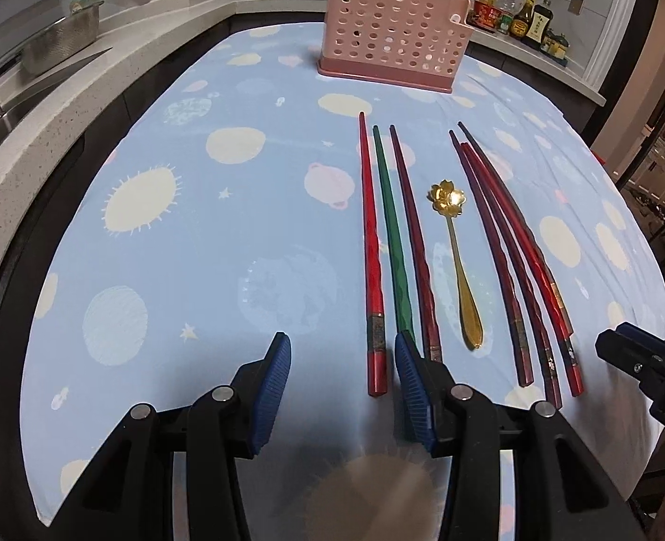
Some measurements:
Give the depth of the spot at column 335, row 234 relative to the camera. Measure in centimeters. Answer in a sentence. The estimated depth of the spot at column 335, row 234 from the camera is 16.9 centimeters.
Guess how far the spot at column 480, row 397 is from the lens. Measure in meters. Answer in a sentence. The distance between the lens and the spot at column 480, row 397 is 0.072 meters.
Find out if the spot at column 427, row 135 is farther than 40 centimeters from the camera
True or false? false
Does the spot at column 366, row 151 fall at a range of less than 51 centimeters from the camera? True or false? true
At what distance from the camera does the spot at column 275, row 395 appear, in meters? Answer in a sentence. In this image, the depth of the spot at column 275, row 395 is roughly 0.097 meters.
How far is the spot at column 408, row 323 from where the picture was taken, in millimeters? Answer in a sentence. The estimated depth of the spot at column 408, row 323 from the camera is 142 millimeters.
